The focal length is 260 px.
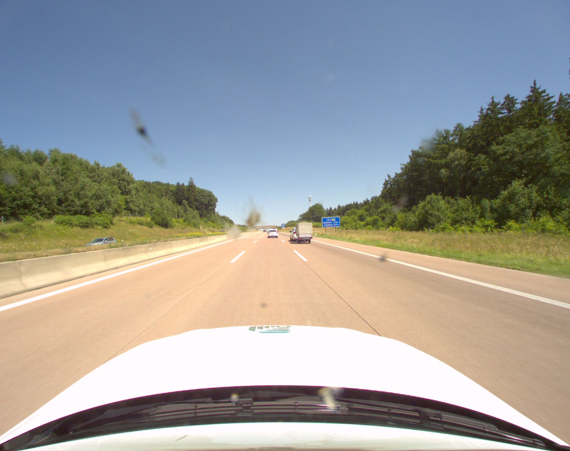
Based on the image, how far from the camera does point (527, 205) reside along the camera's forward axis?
33959 millimetres

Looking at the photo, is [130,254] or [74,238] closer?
[130,254]

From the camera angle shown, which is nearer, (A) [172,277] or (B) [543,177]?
(A) [172,277]

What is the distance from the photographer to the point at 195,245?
22.3m

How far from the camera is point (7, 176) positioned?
38.8m

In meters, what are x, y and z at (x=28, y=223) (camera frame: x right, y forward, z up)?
(-35.20, 33.03, 0.29)

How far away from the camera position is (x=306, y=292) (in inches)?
246

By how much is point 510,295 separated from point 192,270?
9157 millimetres

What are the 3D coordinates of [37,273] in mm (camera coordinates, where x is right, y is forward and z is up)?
(-7007, 6837, -1339)

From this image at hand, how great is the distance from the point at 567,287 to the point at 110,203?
73567mm

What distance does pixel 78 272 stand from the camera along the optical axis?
27.0ft

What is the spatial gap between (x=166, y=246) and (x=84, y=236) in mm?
34587

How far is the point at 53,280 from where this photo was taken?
23.7 ft

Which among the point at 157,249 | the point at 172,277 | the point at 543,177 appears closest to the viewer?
the point at 172,277

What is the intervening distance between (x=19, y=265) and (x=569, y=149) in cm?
5374

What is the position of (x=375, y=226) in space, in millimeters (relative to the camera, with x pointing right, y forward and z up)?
(22830, 68781, -173)

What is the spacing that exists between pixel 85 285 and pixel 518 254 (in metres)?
18.0

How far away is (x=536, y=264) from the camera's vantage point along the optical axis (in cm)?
1019

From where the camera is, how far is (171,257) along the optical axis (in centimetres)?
1479

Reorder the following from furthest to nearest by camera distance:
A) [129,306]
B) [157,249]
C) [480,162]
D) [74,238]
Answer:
[480,162] > [74,238] > [157,249] > [129,306]

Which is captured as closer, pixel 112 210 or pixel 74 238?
pixel 74 238

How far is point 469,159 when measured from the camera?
6221 cm

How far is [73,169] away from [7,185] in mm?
16429
